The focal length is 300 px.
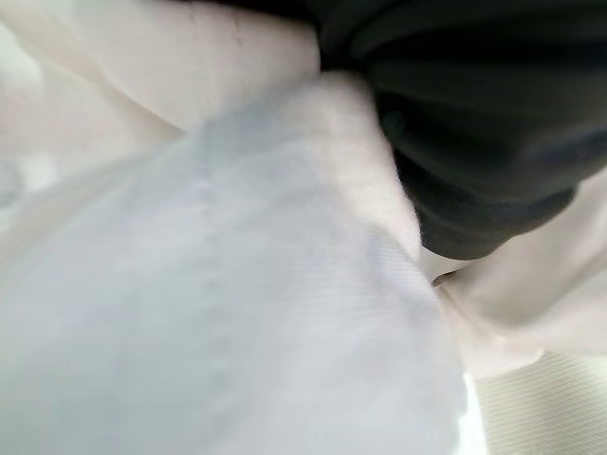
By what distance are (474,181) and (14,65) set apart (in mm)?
147

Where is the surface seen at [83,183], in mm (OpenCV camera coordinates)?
(-79, -22, 103)

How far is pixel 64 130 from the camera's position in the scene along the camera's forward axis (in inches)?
4.18

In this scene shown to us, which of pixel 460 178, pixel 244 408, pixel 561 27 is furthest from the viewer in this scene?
pixel 244 408

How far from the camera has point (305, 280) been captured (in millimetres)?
68

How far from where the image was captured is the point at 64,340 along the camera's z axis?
78 millimetres

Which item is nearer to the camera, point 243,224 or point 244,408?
point 243,224

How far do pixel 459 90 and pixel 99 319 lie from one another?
0.316 ft

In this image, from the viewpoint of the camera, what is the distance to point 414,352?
6.3cm

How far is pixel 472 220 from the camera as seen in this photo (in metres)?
0.07

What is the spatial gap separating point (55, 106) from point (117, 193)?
0.05 m

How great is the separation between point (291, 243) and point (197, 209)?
2.5 centimetres

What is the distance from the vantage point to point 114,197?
0.08 meters

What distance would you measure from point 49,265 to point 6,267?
0.02 meters

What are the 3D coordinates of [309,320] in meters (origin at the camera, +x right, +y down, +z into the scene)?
(0.000, 0.017, 0.065)

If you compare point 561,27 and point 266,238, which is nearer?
point 561,27

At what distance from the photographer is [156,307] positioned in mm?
75

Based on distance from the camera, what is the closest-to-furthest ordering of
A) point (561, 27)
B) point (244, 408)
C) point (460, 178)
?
1. point (561, 27)
2. point (460, 178)
3. point (244, 408)

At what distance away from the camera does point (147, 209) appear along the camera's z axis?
0.249 ft

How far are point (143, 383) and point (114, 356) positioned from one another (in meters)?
0.01

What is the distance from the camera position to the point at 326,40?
62 millimetres

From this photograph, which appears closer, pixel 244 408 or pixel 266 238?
pixel 266 238

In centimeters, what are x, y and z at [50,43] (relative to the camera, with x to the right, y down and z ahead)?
(-7.8, -6.1, 8.8)
